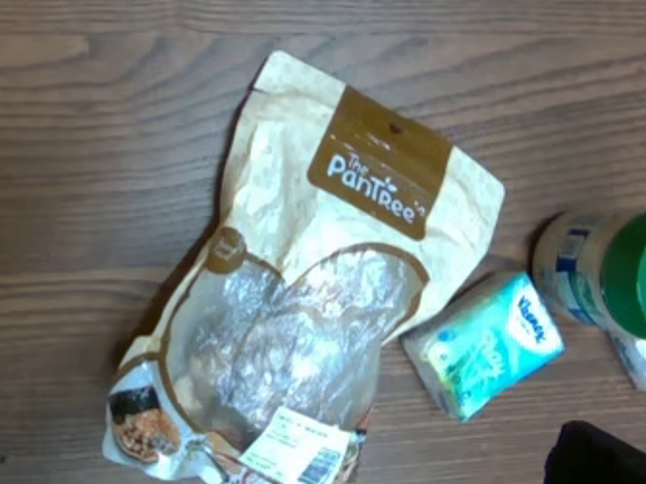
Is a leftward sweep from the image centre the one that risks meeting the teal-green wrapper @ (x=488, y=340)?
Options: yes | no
no
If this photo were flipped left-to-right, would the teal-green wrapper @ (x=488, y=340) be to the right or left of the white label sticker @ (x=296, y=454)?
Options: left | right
left
